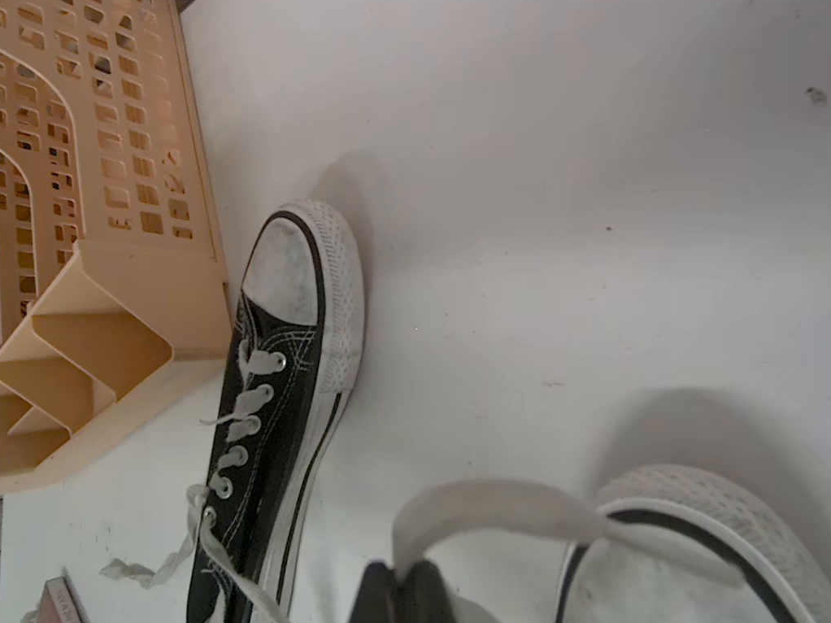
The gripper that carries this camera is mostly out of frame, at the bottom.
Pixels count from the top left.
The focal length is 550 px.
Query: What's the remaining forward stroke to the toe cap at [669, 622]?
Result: Around 35 mm
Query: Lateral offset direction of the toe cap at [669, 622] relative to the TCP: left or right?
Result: Right
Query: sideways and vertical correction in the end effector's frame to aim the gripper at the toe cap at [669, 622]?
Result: Right by 78 mm; down by 61 mm
